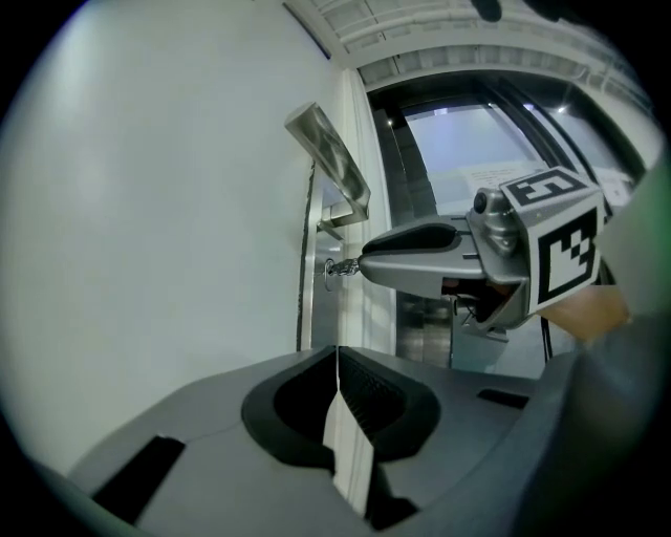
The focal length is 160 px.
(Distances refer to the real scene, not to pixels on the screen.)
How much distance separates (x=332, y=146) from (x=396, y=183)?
0.63 meters

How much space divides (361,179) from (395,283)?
0.10 m

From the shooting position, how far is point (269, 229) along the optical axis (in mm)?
126

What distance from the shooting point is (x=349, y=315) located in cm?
20.4

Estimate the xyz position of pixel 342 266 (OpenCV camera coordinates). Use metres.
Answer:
(0.006, -0.003, 0.174)

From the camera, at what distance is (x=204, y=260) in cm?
7.9

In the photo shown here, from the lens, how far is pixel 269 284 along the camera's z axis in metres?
0.12

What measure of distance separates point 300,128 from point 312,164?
128mm

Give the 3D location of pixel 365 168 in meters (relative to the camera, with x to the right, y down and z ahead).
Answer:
(0.058, -0.206, 0.287)

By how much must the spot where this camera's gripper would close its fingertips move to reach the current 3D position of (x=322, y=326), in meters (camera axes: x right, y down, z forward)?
(-0.023, 0.007, 0.050)

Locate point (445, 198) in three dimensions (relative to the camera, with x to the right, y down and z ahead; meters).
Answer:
(0.458, -0.299, 0.559)

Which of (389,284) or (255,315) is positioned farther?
(389,284)

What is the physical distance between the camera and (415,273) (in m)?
0.11

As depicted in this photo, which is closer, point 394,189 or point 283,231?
point 283,231

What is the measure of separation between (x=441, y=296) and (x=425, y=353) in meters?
0.51

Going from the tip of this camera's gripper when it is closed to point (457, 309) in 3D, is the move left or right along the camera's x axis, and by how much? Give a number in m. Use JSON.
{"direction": "right", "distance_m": 0.109}

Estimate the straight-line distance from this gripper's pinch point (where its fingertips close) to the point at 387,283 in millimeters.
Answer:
60

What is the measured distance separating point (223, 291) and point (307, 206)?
0.416 ft

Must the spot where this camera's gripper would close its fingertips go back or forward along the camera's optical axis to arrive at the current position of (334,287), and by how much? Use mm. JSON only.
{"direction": "forward", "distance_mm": 76}

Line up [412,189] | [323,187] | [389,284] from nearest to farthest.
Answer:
[389,284]
[323,187]
[412,189]

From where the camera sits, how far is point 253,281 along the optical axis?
0.355ft

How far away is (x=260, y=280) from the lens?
11.4 cm

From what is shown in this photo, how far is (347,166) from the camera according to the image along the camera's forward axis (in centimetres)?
11.3

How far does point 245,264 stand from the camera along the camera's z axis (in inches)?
4.11

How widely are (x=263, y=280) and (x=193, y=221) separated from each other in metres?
0.06

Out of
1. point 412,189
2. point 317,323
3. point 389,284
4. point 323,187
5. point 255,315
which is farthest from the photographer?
point 412,189

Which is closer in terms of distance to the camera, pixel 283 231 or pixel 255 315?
pixel 255 315
